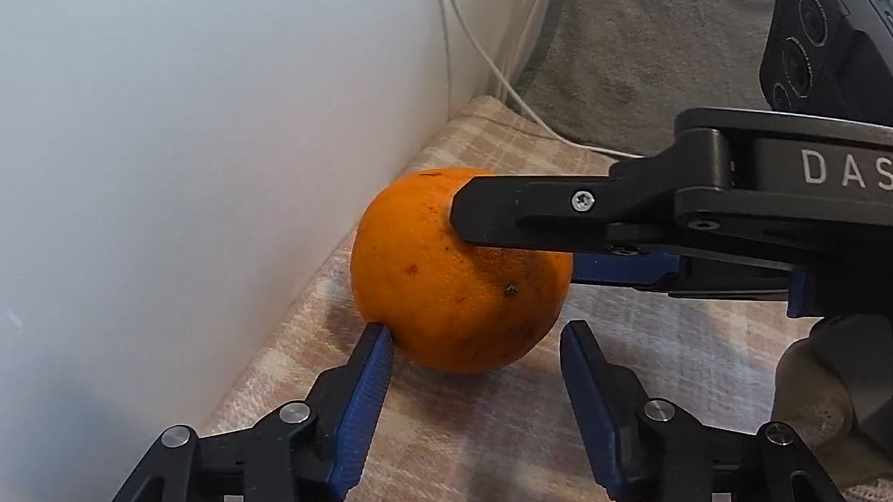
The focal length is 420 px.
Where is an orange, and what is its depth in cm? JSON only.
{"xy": [459, 274], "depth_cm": 11.8}
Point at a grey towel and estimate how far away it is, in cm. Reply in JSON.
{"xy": [643, 22], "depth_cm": 26.5}
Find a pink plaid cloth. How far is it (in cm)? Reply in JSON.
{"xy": [486, 486], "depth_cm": 12.0}
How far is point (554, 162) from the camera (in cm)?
28.0
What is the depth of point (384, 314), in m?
0.122
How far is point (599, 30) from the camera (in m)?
0.280
